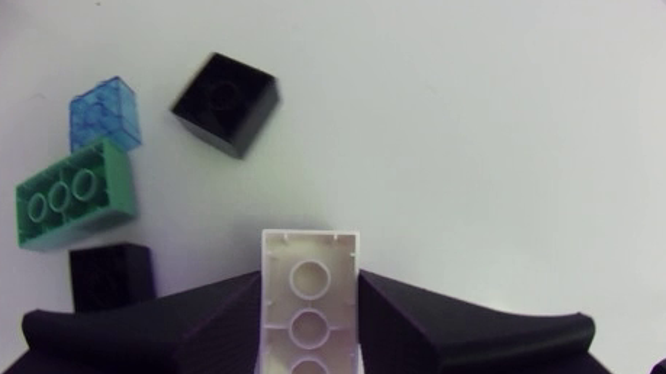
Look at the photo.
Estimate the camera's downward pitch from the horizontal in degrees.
Approximately 74°.
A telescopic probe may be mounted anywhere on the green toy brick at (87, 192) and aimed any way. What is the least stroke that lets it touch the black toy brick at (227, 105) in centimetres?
Approximately 3 centimeters.
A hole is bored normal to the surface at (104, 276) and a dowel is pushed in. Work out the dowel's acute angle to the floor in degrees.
Approximately 89°.
